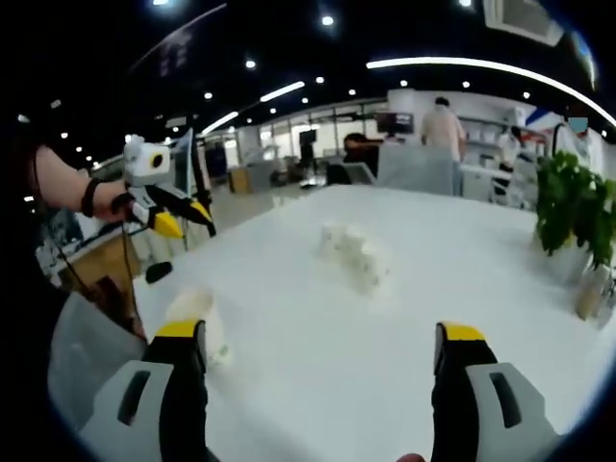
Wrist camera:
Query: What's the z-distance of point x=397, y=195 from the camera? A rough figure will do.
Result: 94 cm
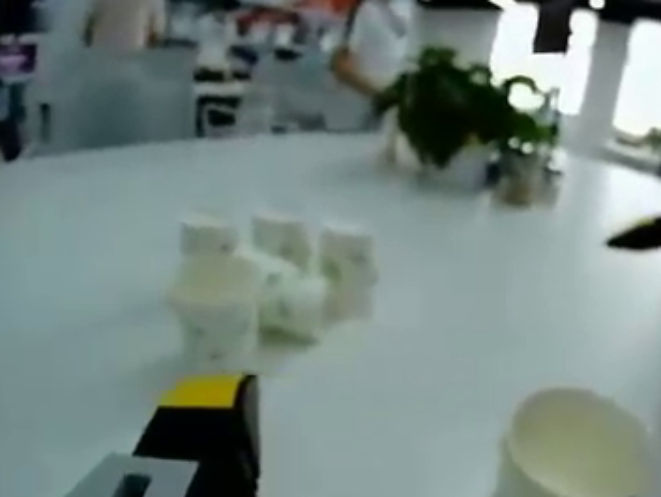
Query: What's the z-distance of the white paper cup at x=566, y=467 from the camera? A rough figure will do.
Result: 13 cm
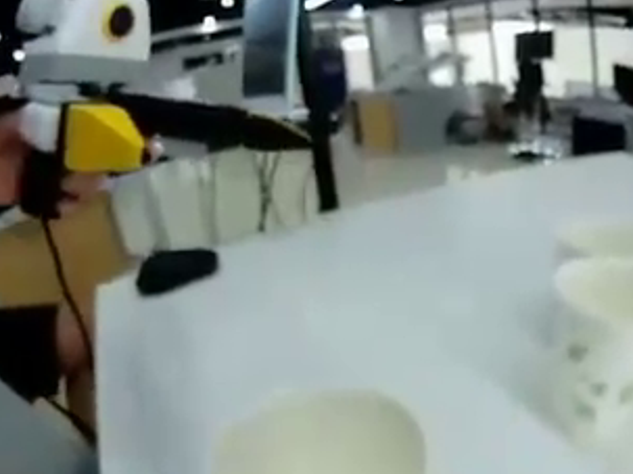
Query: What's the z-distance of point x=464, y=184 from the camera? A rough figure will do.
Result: 71 cm
